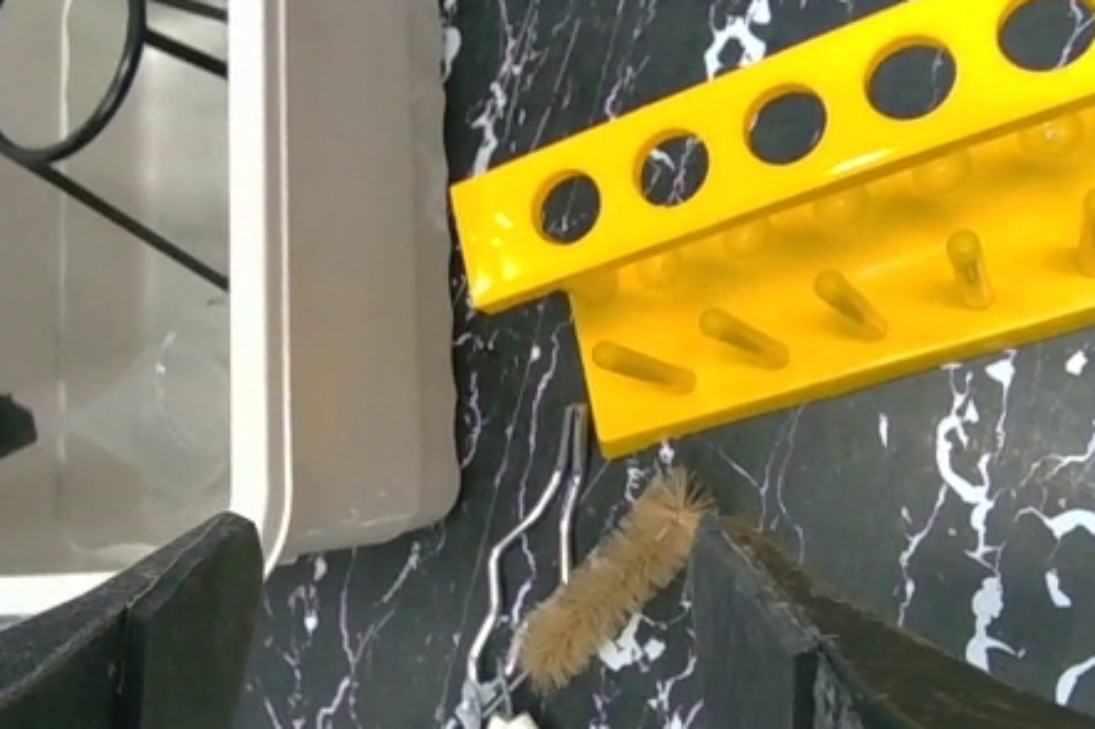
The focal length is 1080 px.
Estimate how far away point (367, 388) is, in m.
0.334
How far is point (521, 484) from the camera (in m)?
0.402
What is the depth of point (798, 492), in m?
0.355
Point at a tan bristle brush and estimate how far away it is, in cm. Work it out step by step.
Position in the image: (628, 571)
Opposite edges: (528, 676), (697, 491)
Apparent span = √((697 − 528)² + (676 − 491)²) = 251 px
True span ≈ 8.9 cm
Distance from the camera = focal length × true span ÷ apparent span = 1080 × 8.9 ÷ 251 = 38.3 cm
